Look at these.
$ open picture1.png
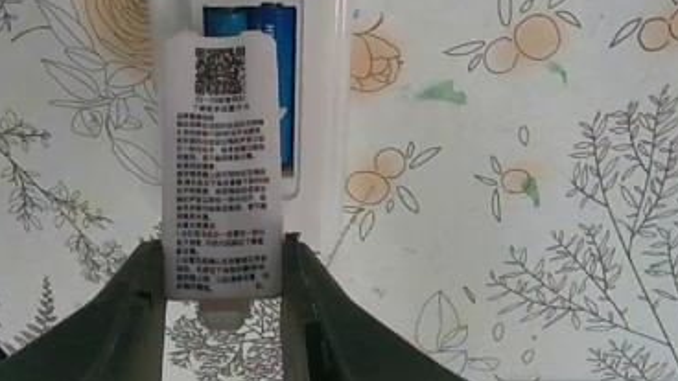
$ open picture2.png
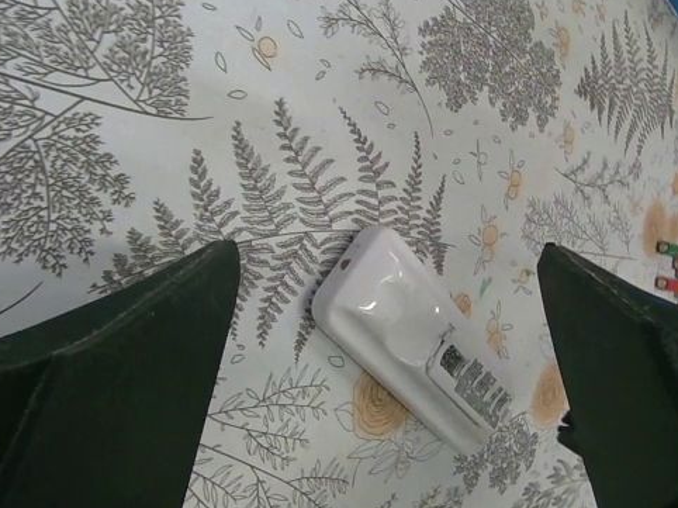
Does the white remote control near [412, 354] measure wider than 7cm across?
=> No
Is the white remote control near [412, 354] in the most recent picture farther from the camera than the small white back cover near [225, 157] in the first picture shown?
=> Yes
